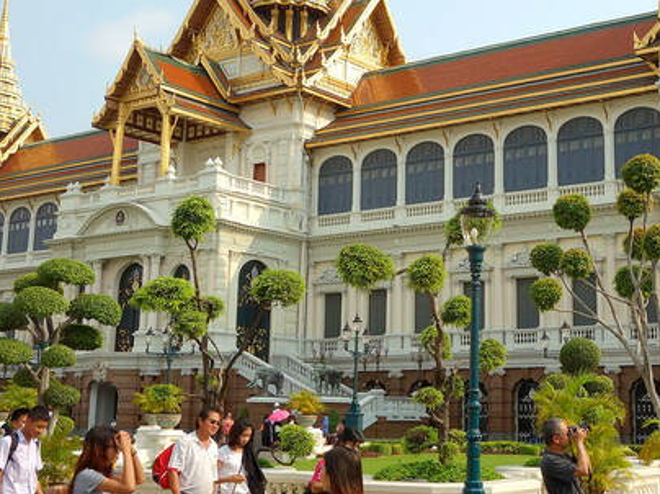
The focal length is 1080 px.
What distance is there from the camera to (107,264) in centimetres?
3970

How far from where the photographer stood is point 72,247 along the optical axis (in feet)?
135

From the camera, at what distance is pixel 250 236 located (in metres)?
37.9

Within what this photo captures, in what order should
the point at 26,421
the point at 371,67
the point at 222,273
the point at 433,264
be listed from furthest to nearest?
the point at 371,67 > the point at 222,273 > the point at 433,264 > the point at 26,421

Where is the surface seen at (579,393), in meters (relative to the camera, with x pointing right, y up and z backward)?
(3.47, -2.04, -14.99)

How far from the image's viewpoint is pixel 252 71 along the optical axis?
4193 centimetres

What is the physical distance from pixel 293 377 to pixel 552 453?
26.9 metres

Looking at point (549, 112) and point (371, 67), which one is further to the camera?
point (371, 67)

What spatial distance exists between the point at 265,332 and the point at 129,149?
15805 millimetres

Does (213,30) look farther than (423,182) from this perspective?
Yes

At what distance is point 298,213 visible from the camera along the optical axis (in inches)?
1558

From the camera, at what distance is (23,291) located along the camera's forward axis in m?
29.9

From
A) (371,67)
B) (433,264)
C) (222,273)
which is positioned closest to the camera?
(433,264)

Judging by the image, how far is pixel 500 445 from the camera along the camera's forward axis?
2351 centimetres

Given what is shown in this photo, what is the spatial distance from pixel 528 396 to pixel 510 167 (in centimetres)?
783

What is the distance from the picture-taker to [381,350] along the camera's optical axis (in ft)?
119

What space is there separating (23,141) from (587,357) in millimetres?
40366

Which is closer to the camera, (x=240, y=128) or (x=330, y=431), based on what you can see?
(x=330, y=431)

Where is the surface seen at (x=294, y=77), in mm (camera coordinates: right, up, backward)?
(-1290, 6228, -39827)

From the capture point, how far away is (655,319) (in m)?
31.0

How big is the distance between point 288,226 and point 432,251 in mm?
5631

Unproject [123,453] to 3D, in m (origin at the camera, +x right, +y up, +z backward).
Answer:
(-1.34, -1.34, -7.33)

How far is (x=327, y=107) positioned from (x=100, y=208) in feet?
30.2
